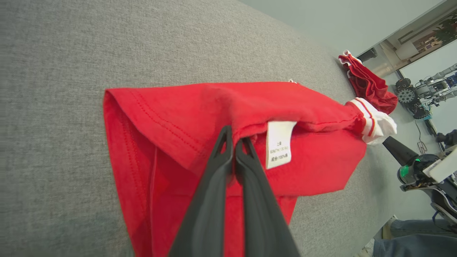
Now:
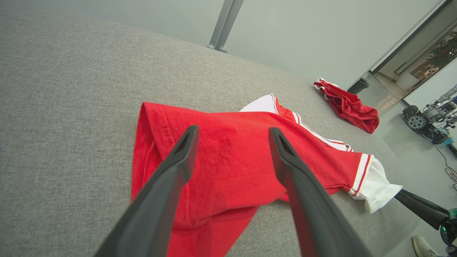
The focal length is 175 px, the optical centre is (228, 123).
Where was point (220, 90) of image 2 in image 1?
[248, 68]
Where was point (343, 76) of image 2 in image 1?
[357, 42]
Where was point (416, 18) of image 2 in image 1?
out of view
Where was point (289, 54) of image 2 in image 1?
[308, 8]
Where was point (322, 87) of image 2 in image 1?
[348, 63]
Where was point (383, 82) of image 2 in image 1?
[384, 49]
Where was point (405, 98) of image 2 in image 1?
[401, 69]
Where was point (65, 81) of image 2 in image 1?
[38, 57]
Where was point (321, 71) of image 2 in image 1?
[336, 34]
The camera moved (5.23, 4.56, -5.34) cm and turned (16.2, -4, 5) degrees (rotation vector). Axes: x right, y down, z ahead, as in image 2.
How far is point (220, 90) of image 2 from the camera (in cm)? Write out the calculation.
Match in image 1: (248, 68)
Lens distortion: small
Corrected for the turn = (248, 68) rotated by (-16.2, 4, -5) degrees = (257, 117)
Shift in x = 257 - 220 = 37 px
Pixels from centre = 257 - 228 = 29 px
Depth = (focal length · move right - pixels from centre · move ahead) / shift = (175 · 5.23 - 29 · (-5.34)) / 37 = (915.25 - (-154.86)) / 37 = 1070.11 / 37 = 28.9 cm
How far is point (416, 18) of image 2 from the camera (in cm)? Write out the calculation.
Match in image 1: out of view, so can't triangulate
Estimated depth ≈ 81.1 cm
